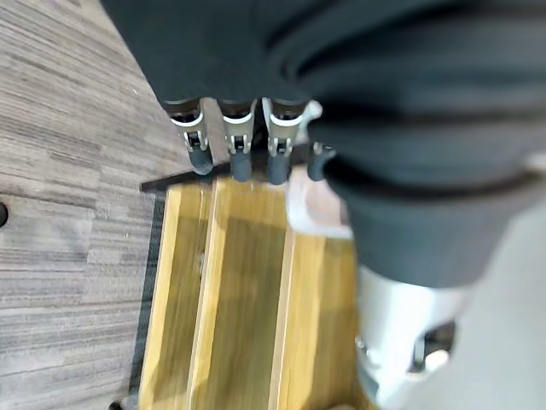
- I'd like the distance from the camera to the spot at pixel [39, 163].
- 20.0 in.
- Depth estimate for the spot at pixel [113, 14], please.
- 2.2 in.
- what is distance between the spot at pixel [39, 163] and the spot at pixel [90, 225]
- 5.7 in.
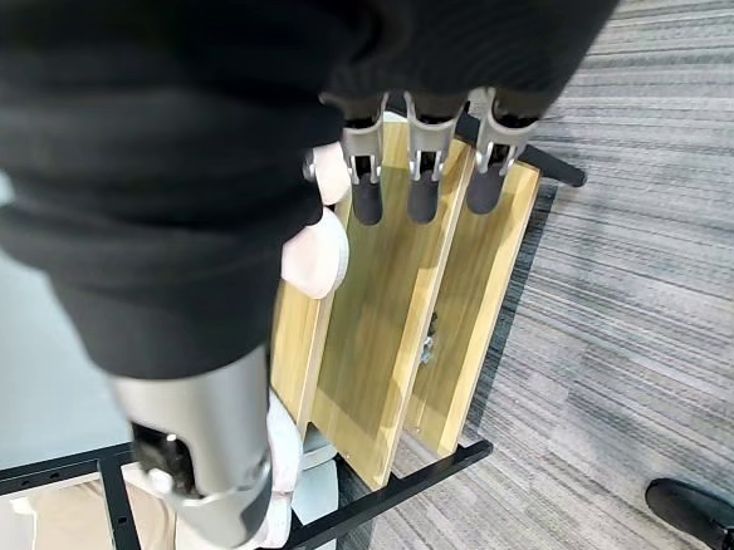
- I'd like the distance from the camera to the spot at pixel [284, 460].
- 16.3 in.
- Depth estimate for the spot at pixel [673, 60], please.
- 22.9 in.
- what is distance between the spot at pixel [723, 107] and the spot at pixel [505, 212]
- 11.3 in.
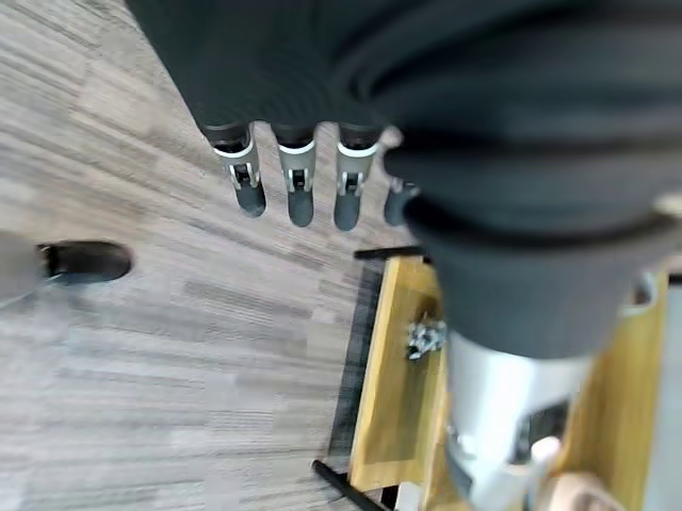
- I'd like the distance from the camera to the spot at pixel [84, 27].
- 19.5 in.
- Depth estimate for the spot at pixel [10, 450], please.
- 17.9 in.
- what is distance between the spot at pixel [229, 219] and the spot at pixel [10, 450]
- 18.4 in.
